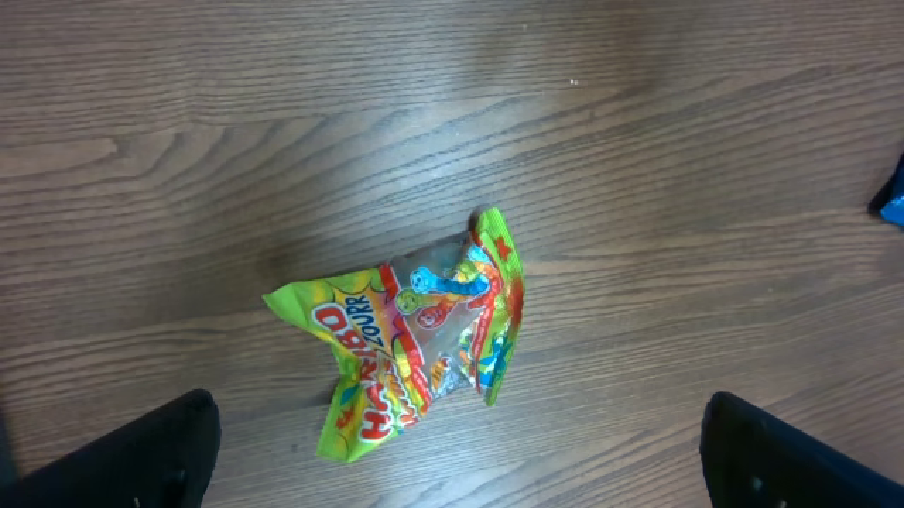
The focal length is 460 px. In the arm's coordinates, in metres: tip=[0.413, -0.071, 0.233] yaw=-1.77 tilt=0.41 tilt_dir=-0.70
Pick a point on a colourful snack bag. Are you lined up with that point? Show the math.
Colourful snack bag: pixel (415, 318)
Spot straight below the gripper: (388, 276)
Gap right in the picture ≈ 0.015 m
Gap up in the picture ≈ -0.025 m
Picture right, in the arm's axes = (cos(yaw), sin(yaw)) = (cos(-1.77), sin(-1.77)) = (-0.198, -0.980)
Picture up, in the arm's axes = (-sin(yaw), cos(yaw)) = (0.980, -0.198)
Move = gap right × picture right + gap up × picture up = 0.015 × (-0.198, -0.980) + (-0.025) × (0.980, -0.198) = (-0.027, -0.010) m
New position = tip + move = (0.413, -0.071) + (-0.027, -0.010) = (0.386, -0.081) m
Distance to move = √((-0.027)² + (-0.010)²) = 0.029 m
Lined up (within 0.02 m)? 0.029 ≥ 0.02, so no
